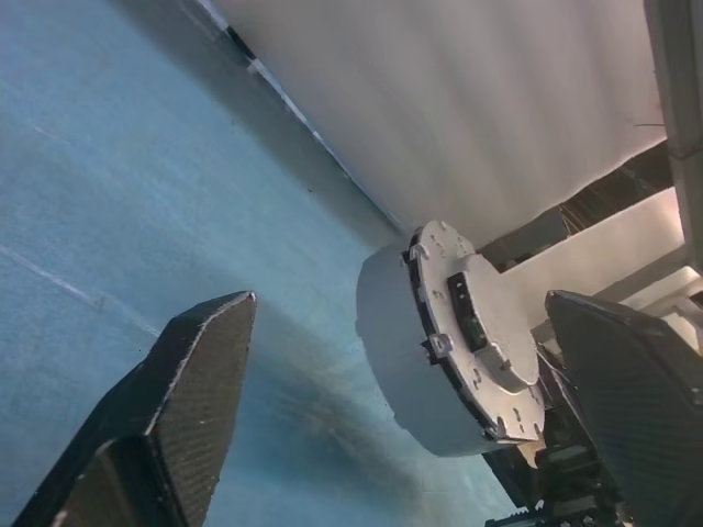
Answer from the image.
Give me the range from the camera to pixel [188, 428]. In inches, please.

2.6 inches

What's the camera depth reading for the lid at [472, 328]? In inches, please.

6.0 inches

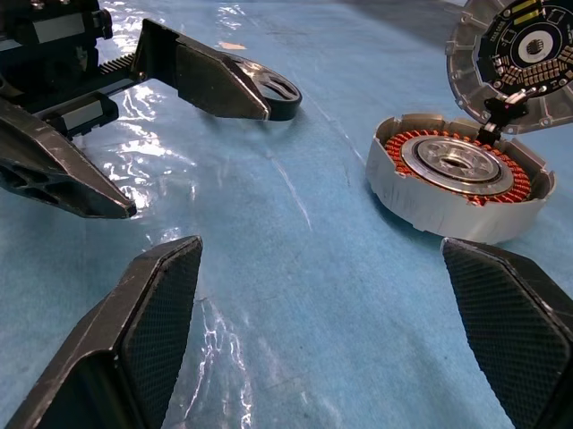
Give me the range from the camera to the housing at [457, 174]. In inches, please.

7.1 inches

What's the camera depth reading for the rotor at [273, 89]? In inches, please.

10.4 inches

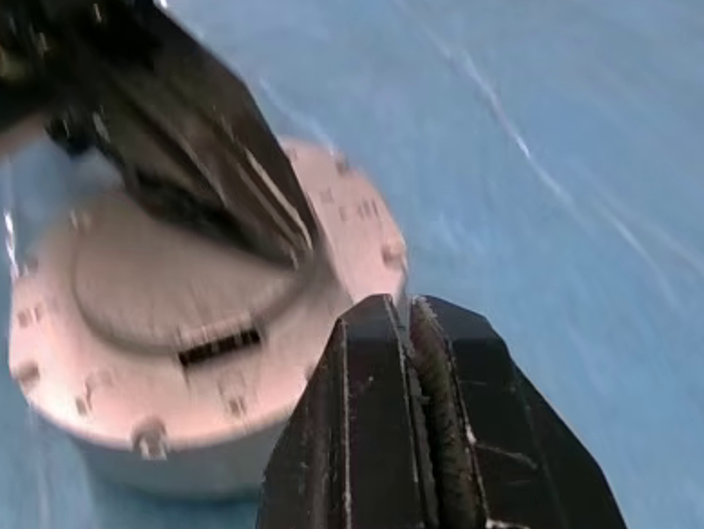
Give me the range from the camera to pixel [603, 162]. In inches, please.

9.2 inches

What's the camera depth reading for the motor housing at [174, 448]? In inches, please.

5.3 inches

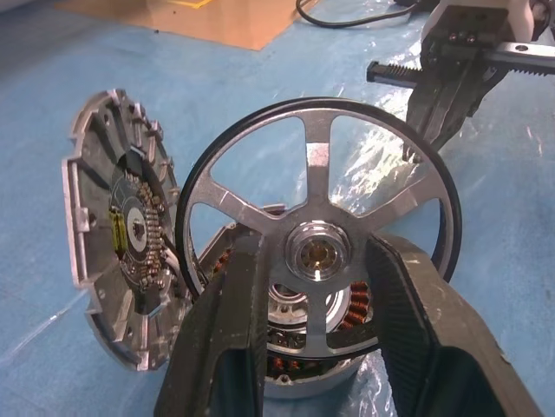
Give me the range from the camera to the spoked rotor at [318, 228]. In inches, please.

3.7 inches

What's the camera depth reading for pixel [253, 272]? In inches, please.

2.8 inches

